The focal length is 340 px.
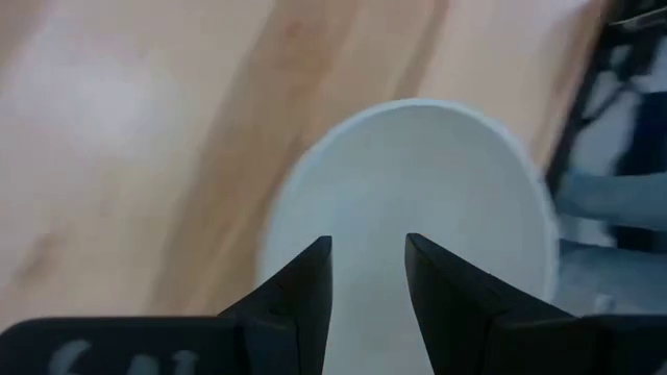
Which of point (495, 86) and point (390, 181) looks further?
point (495, 86)

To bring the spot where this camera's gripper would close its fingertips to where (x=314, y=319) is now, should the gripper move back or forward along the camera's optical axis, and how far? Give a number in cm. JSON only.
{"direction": "back", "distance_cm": 3.8}

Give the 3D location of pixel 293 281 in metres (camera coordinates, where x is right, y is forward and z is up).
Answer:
(-0.009, 0.072, -0.019)

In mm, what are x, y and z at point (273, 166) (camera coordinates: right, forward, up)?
(-36, 195, 14)

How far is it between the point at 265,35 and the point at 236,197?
0.093 metres

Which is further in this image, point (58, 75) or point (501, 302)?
point (58, 75)

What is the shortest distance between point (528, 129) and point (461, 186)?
0.103 metres

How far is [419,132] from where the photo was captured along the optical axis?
17.5 centimetres

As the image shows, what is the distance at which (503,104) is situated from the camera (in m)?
0.249

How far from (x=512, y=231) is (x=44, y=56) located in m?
0.253

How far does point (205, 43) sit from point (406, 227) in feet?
0.530

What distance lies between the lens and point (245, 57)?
187mm

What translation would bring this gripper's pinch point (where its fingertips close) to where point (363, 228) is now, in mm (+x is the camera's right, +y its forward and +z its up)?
(6, 103, -5)

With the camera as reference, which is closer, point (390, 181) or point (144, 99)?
point (144, 99)

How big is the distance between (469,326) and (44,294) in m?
0.193

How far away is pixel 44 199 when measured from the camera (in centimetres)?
15.9

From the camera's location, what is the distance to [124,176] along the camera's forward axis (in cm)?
17.0

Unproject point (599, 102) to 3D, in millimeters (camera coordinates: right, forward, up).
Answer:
(212, 270, 71)

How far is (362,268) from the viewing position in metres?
0.214

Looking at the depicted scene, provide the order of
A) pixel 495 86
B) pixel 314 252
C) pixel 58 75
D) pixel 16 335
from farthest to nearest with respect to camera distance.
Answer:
1. pixel 495 86
2. pixel 58 75
3. pixel 314 252
4. pixel 16 335

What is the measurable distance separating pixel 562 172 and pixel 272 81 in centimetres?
23.7

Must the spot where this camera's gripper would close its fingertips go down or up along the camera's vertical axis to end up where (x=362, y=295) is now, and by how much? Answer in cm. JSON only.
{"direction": "down", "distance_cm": 4.7}

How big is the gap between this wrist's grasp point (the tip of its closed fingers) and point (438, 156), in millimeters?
101

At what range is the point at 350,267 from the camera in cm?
21.1

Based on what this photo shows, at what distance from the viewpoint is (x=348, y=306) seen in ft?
0.689

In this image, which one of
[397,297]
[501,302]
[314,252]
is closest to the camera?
[501,302]

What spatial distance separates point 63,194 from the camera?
0.531 ft
